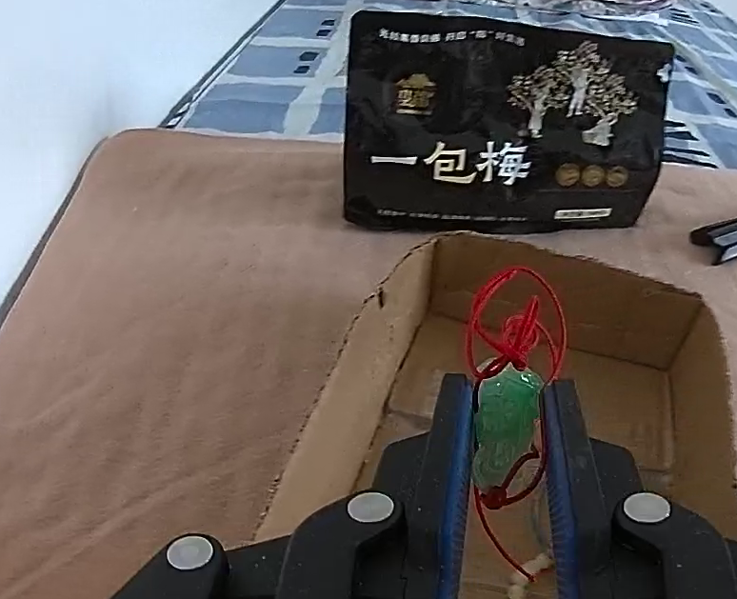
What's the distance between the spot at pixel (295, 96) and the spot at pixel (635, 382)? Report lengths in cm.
About 48.0 centimetres
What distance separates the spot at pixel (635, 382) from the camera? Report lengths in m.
About 0.312 metres
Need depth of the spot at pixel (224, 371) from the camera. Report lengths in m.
About 0.325 metres
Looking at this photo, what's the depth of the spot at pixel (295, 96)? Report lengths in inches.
About 24.7 inches
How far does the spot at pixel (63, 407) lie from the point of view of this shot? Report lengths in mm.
About 301 millimetres
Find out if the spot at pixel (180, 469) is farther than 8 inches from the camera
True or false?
True
